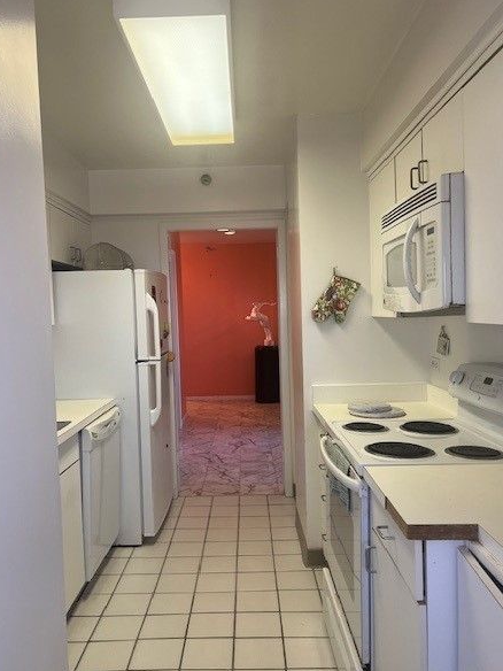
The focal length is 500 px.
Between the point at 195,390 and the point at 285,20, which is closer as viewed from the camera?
the point at 285,20

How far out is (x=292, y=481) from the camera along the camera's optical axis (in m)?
3.74

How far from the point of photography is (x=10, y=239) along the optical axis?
1.04 m

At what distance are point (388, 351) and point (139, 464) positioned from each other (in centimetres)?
158

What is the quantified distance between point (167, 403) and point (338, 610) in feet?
6.31

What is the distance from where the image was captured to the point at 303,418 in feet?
8.90

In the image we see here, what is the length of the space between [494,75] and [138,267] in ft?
9.02

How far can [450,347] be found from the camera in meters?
2.39

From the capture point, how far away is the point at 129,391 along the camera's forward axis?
9.70 feet

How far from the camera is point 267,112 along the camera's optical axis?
2.61 metres

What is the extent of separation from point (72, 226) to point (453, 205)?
245 cm

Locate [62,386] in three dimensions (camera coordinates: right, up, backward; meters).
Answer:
(-1.11, -0.30, -2.94)

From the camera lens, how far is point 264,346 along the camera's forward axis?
23.5 feet

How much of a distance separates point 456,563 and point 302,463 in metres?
1.75

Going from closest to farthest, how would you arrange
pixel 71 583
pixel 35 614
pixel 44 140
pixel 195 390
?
1. pixel 35 614
2. pixel 71 583
3. pixel 44 140
4. pixel 195 390

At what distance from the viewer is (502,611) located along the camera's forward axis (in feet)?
2.94

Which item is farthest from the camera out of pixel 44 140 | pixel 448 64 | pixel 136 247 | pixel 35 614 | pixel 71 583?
pixel 136 247

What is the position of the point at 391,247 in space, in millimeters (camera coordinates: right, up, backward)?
(595, 374, -2153)

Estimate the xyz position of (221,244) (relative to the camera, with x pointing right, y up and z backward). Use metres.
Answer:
(-0.44, 1.32, -7.31)

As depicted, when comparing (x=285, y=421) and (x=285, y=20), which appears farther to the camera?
(x=285, y=421)

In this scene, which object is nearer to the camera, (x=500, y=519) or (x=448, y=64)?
(x=500, y=519)

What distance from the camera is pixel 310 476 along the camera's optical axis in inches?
105

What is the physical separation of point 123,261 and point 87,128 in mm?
873
